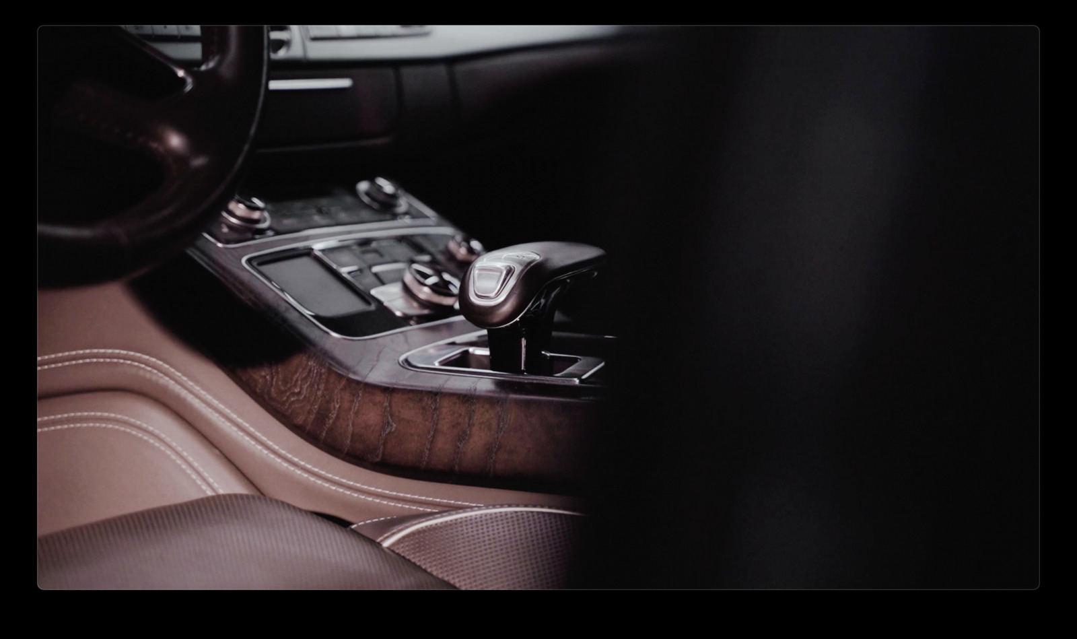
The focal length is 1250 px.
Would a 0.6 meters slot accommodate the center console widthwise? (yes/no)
yes

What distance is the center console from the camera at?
1.37 meters

